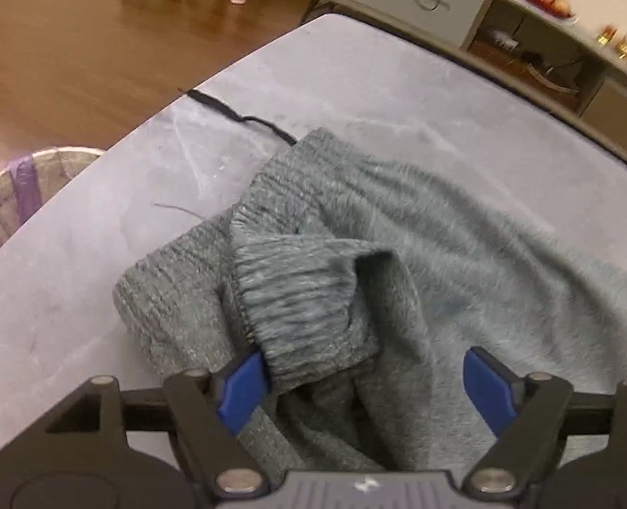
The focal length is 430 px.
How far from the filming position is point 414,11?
133.6cm

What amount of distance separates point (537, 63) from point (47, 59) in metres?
1.78

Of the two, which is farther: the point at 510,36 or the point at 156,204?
the point at 510,36

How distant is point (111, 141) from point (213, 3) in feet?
3.24

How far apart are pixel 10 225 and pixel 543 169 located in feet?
2.22

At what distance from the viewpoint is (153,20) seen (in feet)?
4.49

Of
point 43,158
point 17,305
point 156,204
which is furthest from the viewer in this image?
point 43,158

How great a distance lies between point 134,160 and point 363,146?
18.5 centimetres

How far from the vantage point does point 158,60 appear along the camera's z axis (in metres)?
1.20

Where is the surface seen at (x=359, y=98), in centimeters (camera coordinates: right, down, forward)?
(4.3, -15.4, 39.9)

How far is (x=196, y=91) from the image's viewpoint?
1.110 ft

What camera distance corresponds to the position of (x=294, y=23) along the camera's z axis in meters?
1.56

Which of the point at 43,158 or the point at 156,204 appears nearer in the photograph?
the point at 156,204

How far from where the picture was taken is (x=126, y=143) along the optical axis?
284mm

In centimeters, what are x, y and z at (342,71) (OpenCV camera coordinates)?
(2.7, -19.5, 42.5)

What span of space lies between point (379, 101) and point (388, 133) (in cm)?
5.5

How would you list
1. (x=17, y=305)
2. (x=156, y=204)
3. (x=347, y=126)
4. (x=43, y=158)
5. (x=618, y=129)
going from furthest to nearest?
(x=618, y=129), (x=43, y=158), (x=347, y=126), (x=156, y=204), (x=17, y=305)

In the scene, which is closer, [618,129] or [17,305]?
[17,305]

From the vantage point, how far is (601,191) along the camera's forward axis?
42.7 centimetres

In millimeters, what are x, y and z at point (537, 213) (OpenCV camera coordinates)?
(211, -40, 362)

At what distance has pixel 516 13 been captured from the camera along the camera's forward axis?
134.5 cm

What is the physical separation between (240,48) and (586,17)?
1387 millimetres

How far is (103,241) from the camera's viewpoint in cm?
23.2
